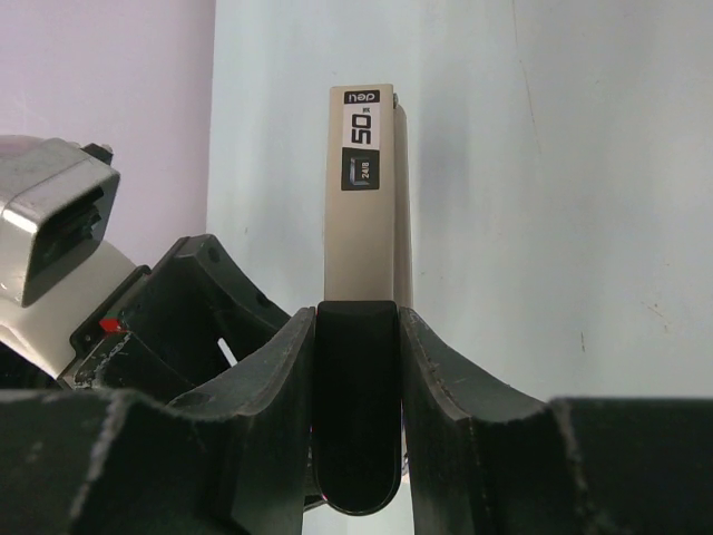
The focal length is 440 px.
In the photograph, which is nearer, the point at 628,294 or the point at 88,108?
the point at 628,294

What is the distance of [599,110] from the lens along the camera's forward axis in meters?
0.239

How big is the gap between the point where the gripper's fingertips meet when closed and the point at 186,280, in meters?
0.088

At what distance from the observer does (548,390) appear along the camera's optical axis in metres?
0.252

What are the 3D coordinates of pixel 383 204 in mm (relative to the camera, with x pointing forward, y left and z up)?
(146, -7, 22)

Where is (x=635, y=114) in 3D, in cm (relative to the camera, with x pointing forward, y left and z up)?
(22.6, -14.4, 8.2)

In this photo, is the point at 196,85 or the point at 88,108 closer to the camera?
the point at 88,108

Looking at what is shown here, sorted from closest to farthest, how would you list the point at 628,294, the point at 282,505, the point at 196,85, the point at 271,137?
1. the point at 282,505
2. the point at 628,294
3. the point at 271,137
4. the point at 196,85

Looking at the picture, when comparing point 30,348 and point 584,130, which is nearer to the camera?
point 30,348

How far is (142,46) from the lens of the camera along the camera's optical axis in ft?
1.865

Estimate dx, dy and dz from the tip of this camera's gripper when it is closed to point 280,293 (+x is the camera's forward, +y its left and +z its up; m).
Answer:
(0.305, 0.084, -0.007)

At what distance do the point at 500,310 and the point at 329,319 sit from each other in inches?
6.82

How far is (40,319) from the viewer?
0.150 metres

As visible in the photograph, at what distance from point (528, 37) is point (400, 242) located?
201 mm

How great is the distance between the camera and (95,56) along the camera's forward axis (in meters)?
0.532

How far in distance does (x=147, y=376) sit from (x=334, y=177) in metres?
0.093

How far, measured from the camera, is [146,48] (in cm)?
57.3

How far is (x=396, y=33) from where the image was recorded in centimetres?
35.2

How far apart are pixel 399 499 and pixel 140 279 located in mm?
255

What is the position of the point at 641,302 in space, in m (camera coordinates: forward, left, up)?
(0.221, -0.143, -0.016)

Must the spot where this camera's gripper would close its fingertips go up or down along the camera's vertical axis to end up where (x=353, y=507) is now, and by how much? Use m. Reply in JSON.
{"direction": "down", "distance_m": 0.055}

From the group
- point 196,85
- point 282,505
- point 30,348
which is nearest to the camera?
point 282,505

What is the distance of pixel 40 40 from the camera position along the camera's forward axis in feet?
1.622

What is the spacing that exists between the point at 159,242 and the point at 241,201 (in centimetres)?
15.1

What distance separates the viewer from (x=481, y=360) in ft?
0.934

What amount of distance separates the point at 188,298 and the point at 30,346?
6.1cm

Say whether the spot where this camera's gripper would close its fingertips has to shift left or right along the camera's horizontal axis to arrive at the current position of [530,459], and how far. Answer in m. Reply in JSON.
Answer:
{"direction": "right", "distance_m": 0.019}
